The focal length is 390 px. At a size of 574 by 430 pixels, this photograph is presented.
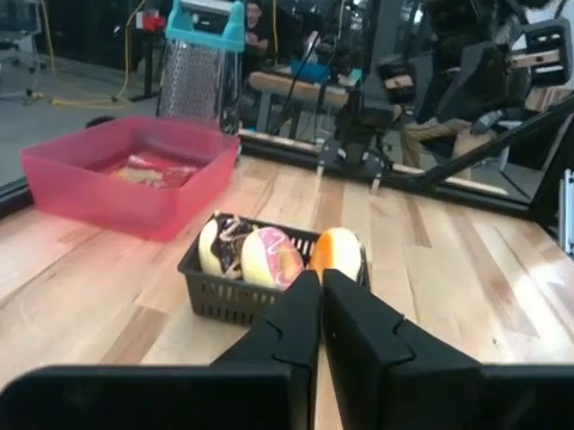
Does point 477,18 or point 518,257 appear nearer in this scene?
point 477,18

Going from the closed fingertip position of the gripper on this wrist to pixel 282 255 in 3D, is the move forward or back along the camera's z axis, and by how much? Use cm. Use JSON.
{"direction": "forward", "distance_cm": 23.6}

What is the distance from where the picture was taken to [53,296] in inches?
12.84

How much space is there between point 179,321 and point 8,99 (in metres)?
4.525

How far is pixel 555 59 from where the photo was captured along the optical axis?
1.122ft

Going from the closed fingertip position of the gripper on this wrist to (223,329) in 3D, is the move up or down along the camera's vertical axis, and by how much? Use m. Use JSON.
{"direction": "down", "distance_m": 0.077}

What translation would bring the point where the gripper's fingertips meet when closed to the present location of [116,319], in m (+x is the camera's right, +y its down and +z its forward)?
(-0.151, 0.066, 0.207)

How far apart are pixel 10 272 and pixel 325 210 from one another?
40.2cm

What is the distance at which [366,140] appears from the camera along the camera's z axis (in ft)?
2.363

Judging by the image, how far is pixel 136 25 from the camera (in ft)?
15.174

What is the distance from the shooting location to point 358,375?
7.2 centimetres

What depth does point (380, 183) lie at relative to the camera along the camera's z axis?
0.746m

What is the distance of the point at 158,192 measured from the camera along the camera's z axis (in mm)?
400

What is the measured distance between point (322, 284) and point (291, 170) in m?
0.651

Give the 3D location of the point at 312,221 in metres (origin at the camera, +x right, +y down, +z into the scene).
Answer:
(0.037, 0.009, 0.552)

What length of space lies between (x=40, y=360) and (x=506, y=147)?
2.466 feet

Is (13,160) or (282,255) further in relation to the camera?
(13,160)

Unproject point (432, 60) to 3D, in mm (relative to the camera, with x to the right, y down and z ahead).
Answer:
(149, -159, 396)

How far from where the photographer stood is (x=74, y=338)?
291 mm

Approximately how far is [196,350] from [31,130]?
3580 mm

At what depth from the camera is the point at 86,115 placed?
3782 mm

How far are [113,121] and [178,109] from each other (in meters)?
0.115

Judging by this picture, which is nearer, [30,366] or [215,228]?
[30,366]

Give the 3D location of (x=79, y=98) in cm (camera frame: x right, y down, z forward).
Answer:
(-225.8, -126.8, 420.7)

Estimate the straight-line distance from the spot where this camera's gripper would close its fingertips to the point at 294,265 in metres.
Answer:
0.253

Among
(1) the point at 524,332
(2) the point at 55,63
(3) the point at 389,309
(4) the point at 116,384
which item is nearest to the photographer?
(4) the point at 116,384

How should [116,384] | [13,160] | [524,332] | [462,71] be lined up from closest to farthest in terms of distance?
[116,384], [462,71], [524,332], [13,160]
